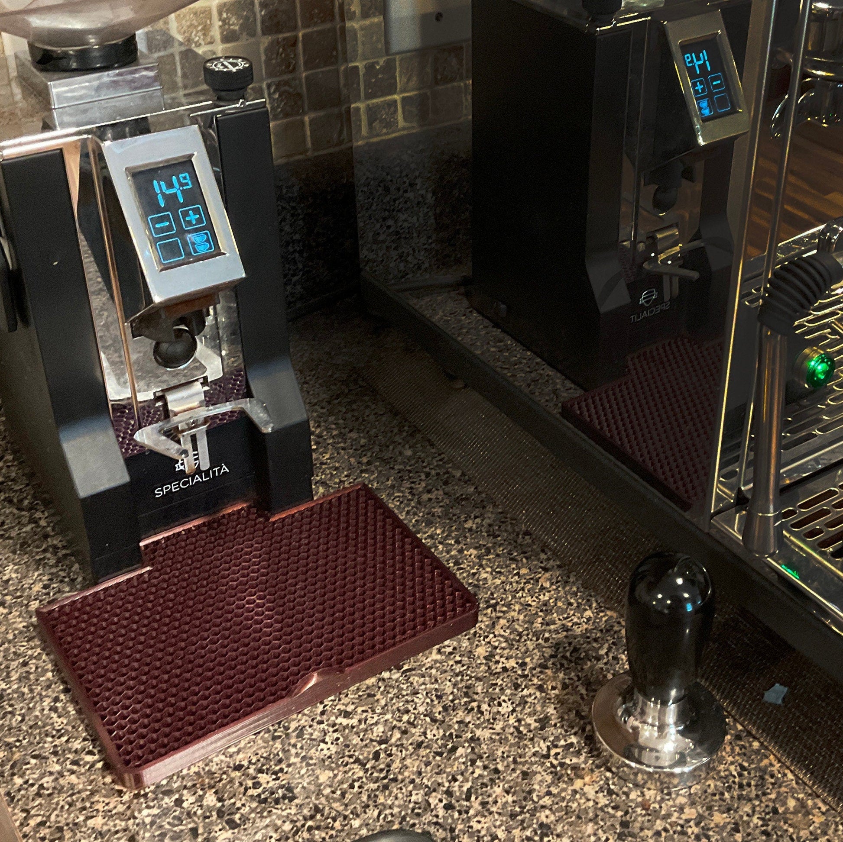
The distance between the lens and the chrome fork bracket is 87.2 cm.
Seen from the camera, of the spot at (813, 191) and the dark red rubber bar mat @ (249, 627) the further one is the dark red rubber bar mat @ (249, 627).
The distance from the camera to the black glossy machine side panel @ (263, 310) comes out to 88.5 cm.
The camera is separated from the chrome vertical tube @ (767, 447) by 78.2 cm.
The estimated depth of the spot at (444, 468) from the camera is 99.2 cm.
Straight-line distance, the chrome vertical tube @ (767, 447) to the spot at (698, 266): 9.1 cm.
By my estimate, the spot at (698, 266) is 78.4 cm from the camera.
